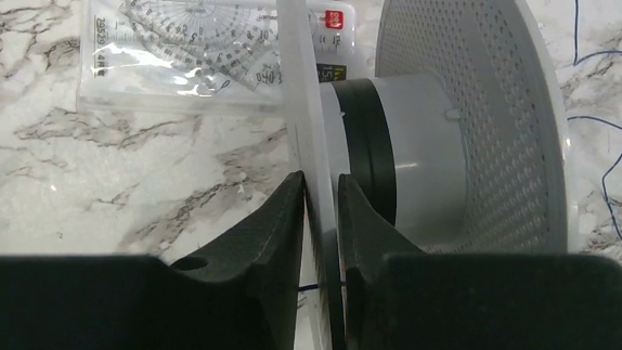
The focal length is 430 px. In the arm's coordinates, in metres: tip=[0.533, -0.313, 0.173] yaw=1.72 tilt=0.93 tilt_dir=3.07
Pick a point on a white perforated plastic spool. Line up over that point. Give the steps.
White perforated plastic spool: at (458, 23)
Going straight down, the gripper lands at: (270, 161)
Offset right in the picture ≈ 0.051 m
Offset up in the picture ≈ 0.058 m
Picture right, in the arm's axes = (cos(yaw), sin(yaw)) = (cos(1.72), sin(1.72)) = (-0.149, 0.989)
Picture up, in the arm's axes = (-sin(yaw), cos(yaw)) = (-0.989, -0.149)
Move = offset right × picture right + offset up × picture up = 0.051 × (-0.149, 0.989) + 0.058 × (-0.989, -0.149) = (-0.065, 0.042) m
Goal = tip + move = (0.533, -0.313) + (-0.065, 0.042) = (0.468, -0.271) m
Length of the move = √((-0.065)² + 0.042²) = 0.077 m
Lined up already (within 0.02 m)? 0.077 ≥ 0.02, so no
